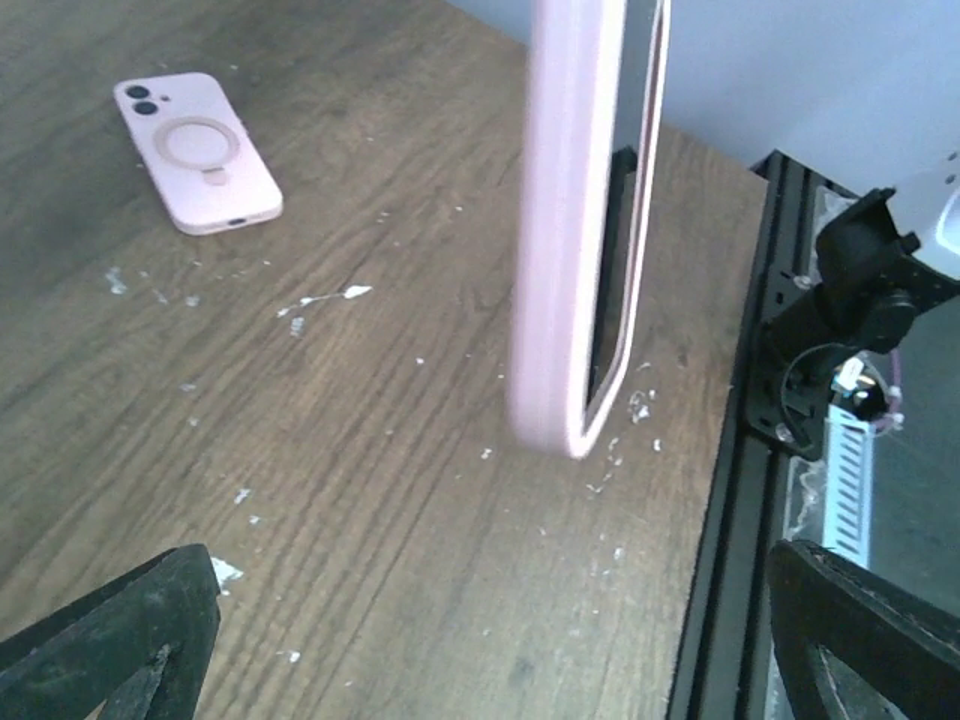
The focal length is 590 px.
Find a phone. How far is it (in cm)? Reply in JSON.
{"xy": [215, 183], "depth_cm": 41.7}
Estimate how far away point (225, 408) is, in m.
0.349
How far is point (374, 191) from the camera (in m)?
0.474
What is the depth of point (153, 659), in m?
0.080
